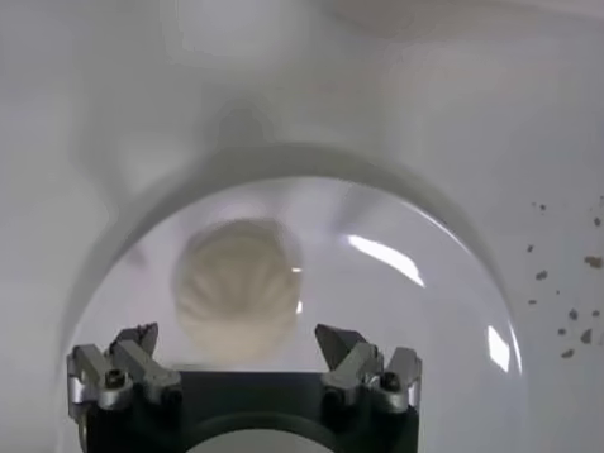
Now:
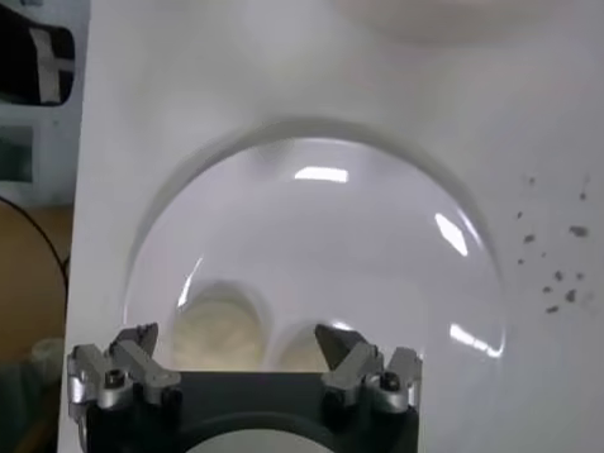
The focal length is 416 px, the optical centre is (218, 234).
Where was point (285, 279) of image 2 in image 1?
[259, 350]
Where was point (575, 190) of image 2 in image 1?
[585, 215]
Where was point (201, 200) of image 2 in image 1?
[143, 265]
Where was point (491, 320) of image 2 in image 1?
[505, 378]
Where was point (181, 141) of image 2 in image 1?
[109, 181]
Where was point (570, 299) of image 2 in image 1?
[586, 340]
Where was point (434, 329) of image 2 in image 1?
[439, 392]
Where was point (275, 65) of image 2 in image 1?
[227, 73]
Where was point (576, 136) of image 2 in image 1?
[590, 149]
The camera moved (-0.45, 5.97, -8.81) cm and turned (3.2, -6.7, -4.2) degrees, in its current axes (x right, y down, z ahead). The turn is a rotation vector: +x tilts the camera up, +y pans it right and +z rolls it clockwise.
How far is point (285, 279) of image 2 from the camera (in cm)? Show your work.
Same point in image 1: (259, 350)
Lens distortion: small
With the camera's turn undone = (259, 350) rotated by (-3.2, 6.7, 4.2) degrees = (300, 382)
Shift in y = 382 - 279 = 103 px
Pixels from centre = 382 - 234 = 148 px
Depth = (focal length × move down - pixels from centre × move ahead) / shift = (416 × 5.97 - 148 × (-8.81)) / 103 = (2483.52 - (-1303.88)) / 103 = 3787.4 / 103 = 36.8 cm
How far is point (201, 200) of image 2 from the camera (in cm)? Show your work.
Same point in image 1: (143, 265)
Lens distortion: small
With the camera's turn undone = (143, 265) rotated by (-3.2, 6.7, 4.2) degrees = (189, 284)
Shift in y = 284 - 200 = 84 px
Pixels from centre = 284 - 234 = 50 px
Depth = (focal length × move down - pixels from centre × move ahead) / shift = (416 × 5.97 - 50 × (-8.81)) / 84 = (2483.52 - (-440.5)) / 84 = 2924.02 / 84 = 34.8 cm
